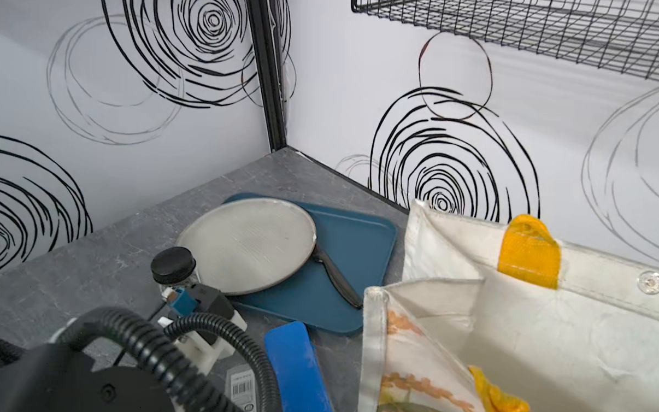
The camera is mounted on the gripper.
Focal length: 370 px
Q: nearer the camera? point (186, 154) or point (12, 127)
A: point (12, 127)
Q: nearer the camera? point (24, 395) or point (486, 271)
A: point (24, 395)
Q: nearer the camera? point (182, 207) or point (26, 369)
A: point (26, 369)
Q: depth of point (307, 179)
A: 721 mm
